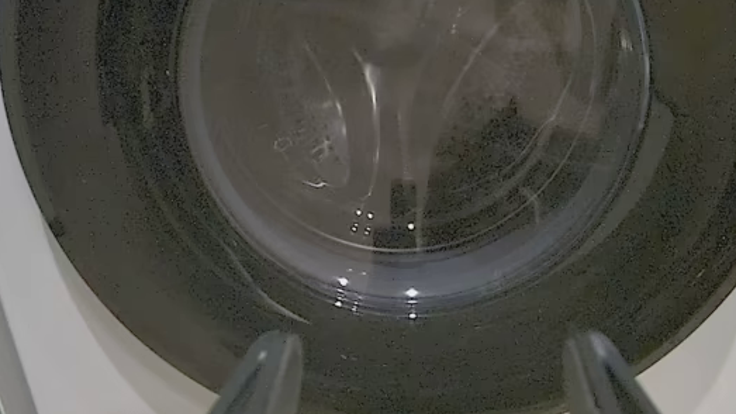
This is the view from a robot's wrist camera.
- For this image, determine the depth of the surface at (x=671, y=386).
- Around 530 millimetres
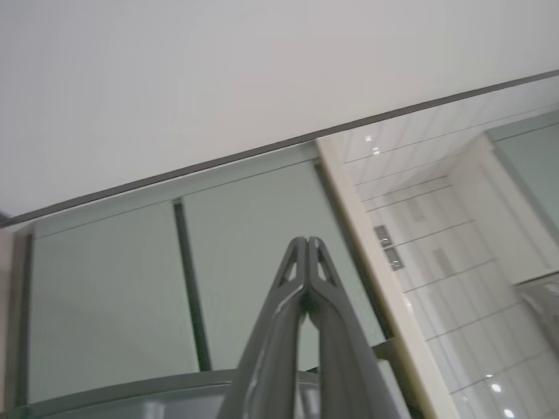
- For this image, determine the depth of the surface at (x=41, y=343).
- Around 626 millimetres
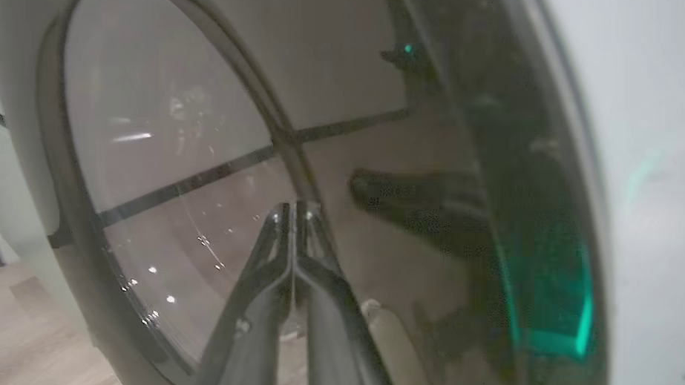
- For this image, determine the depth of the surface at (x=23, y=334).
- Around 701 millimetres
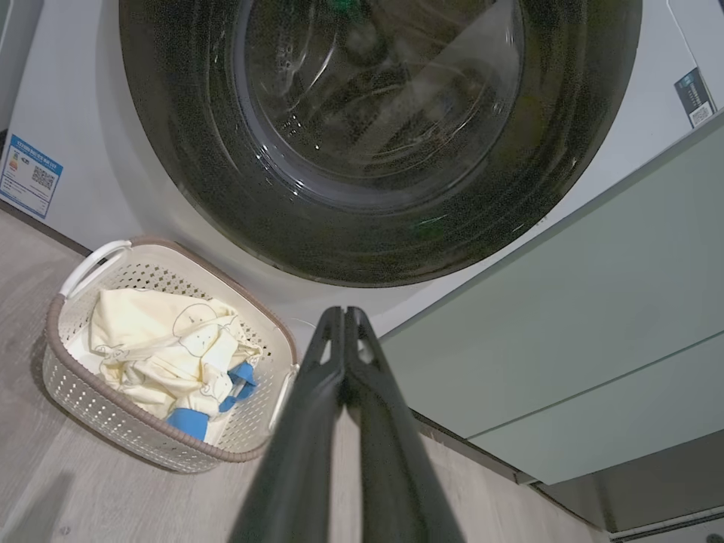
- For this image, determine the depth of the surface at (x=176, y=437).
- Around 384 millimetres
